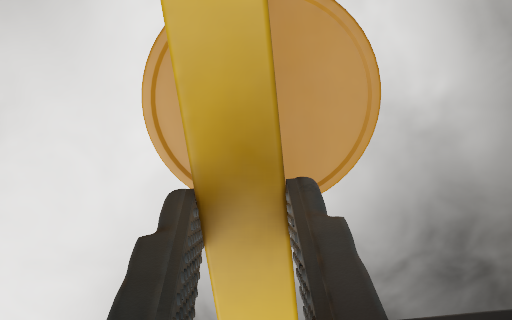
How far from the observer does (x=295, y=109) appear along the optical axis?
9.63 inches

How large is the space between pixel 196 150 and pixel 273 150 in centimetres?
2.4

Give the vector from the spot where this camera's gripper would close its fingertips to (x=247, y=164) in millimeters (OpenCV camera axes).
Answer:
(2, -15, -15)

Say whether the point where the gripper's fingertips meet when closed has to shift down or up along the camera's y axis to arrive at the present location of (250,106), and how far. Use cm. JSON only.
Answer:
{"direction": "up", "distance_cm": 3.3}

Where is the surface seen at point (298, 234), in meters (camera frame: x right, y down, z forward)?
(0.011, 0.020, 0.125)

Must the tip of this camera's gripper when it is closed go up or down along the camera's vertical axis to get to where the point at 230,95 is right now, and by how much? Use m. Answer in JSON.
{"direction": "up", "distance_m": 0.036}

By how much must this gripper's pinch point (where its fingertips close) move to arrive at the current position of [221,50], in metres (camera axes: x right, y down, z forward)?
(-0.006, -0.048, -0.029)

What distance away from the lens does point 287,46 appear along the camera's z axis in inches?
9.14

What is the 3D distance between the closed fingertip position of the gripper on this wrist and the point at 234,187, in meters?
0.01

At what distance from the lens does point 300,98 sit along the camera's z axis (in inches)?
9.54

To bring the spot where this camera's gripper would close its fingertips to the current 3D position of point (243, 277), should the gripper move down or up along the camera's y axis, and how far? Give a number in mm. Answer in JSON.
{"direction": "down", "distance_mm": 25}

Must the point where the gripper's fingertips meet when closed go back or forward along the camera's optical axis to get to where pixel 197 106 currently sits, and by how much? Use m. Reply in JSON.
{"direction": "back", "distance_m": 0.023}

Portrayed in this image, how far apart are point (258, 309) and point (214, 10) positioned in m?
0.10

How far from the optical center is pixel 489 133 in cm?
30.5

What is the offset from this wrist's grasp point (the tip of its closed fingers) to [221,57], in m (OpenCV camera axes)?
(-0.006, -0.047, -0.028)

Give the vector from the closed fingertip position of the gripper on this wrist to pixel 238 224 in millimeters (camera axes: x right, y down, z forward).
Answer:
(-2, 5, -7)

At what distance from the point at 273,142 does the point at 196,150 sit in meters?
0.02

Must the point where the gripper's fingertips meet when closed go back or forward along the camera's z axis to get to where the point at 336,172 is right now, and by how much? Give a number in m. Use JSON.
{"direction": "forward", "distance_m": 0.095}

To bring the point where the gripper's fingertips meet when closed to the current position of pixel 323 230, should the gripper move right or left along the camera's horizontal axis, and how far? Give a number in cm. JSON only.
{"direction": "right", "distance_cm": 2.2}

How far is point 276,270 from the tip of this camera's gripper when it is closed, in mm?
25
